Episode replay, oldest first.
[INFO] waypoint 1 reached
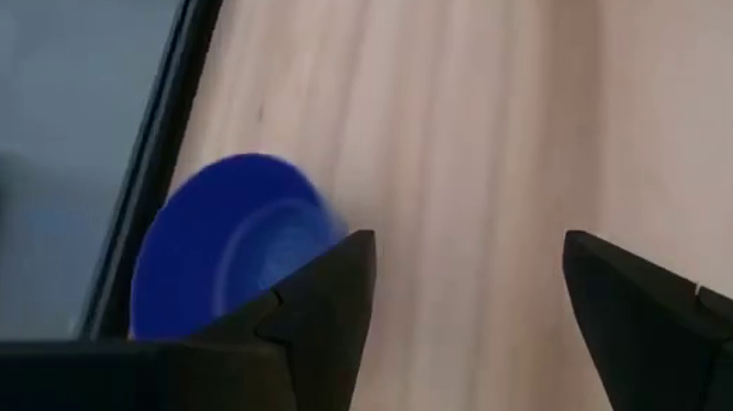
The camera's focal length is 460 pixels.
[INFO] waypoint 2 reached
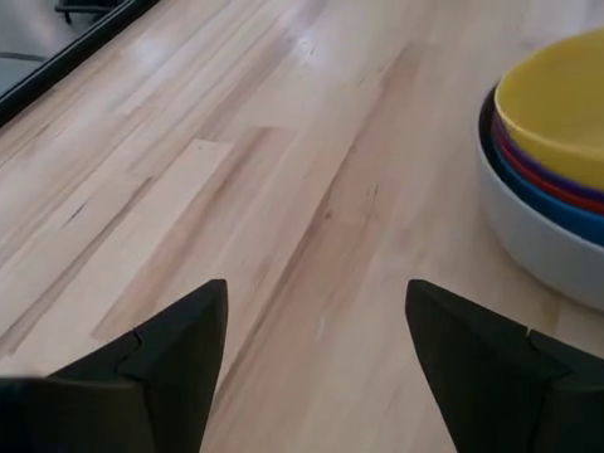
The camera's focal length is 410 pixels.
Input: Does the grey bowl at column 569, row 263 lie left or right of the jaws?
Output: right
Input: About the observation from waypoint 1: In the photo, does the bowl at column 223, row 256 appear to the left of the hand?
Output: Yes
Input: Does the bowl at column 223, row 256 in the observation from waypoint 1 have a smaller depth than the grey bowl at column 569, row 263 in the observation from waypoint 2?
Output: No
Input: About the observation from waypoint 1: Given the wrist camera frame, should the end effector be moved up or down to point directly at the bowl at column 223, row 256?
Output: down
